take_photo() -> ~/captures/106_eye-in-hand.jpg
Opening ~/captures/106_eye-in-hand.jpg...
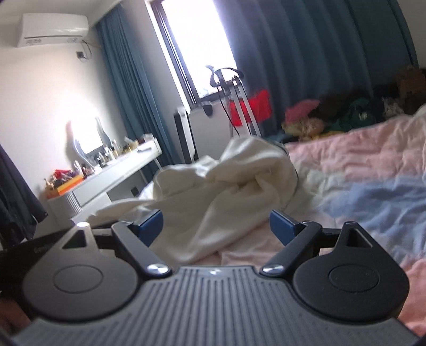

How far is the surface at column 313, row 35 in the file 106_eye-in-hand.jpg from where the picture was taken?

approx. 47.4 in

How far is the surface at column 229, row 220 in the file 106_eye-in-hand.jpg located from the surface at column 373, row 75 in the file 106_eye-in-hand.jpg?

approx. 67.8 in

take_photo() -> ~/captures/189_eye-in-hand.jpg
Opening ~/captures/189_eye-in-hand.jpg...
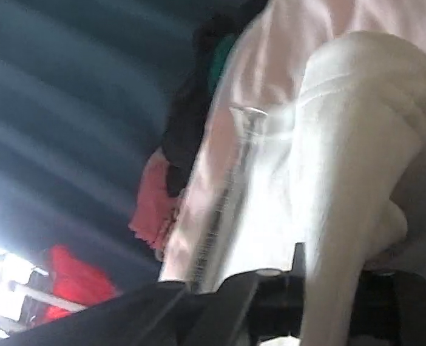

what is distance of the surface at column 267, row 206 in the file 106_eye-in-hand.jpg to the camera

approx. 16.3 in

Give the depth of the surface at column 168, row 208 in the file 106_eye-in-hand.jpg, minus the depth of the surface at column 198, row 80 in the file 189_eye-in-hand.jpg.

-31.3 in

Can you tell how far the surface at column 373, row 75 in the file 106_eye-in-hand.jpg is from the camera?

approx. 44.5 in

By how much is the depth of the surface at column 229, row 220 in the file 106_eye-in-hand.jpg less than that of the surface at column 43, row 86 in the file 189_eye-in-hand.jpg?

40.6 in

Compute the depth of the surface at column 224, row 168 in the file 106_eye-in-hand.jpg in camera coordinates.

approx. 18.3 in

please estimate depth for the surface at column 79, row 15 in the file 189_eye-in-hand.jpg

approx. 56.1 in

